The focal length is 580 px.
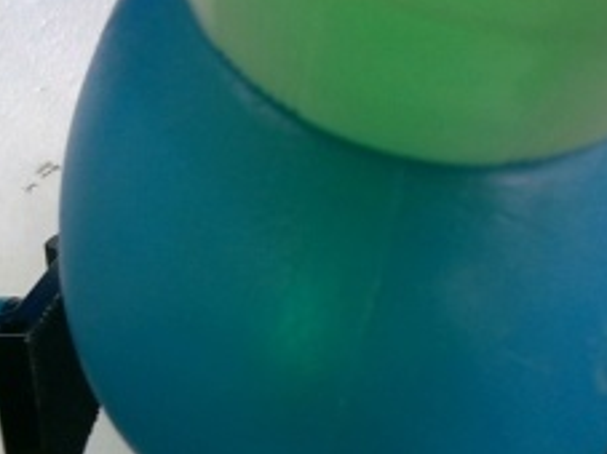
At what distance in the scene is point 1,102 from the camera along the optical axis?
0.231 meters

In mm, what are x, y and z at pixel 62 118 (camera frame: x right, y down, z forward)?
(-100, -45, 231)

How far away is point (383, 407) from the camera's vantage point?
0.063 m

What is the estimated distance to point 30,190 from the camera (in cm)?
21.6

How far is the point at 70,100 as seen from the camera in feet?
0.772

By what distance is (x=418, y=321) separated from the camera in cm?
6.2

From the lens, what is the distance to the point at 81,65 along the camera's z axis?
0.244m

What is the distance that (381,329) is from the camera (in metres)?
0.062

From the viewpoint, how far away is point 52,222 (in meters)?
0.212

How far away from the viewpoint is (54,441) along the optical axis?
3.22 inches
